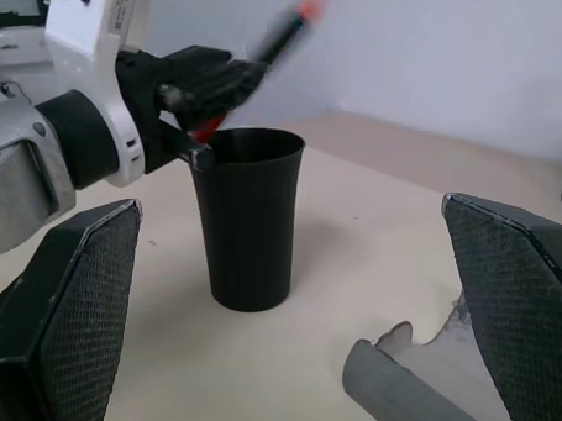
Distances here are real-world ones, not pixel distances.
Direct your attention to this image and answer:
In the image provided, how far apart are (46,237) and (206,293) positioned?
31.6cm

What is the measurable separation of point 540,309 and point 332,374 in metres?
0.245

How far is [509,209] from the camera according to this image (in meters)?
0.088

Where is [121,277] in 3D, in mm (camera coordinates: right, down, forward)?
(-29, 12, 88)

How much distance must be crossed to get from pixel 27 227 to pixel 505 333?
0.203 metres

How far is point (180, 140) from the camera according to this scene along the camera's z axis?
10.01 inches

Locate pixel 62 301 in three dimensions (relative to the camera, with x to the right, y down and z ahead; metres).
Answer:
(-0.029, 0.012, 0.062)

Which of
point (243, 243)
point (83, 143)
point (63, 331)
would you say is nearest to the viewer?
point (63, 331)

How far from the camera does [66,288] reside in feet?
0.210

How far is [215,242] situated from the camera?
1.170 feet

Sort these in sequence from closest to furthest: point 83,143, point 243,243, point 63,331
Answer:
point 63,331 < point 83,143 < point 243,243

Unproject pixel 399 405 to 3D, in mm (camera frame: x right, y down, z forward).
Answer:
(61, 100, 260)

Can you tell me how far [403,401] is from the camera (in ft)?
0.851

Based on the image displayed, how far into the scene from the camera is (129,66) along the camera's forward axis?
0.233 metres

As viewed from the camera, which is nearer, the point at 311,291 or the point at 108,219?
the point at 108,219

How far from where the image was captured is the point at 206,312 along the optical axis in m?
0.360

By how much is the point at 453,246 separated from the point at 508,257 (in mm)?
22

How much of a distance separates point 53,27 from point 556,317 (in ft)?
0.777

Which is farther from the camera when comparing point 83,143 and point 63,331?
point 83,143

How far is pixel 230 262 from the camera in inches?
14.00

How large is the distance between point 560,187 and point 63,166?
555 mm

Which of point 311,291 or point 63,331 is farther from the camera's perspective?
point 311,291

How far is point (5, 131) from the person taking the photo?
0.202 meters
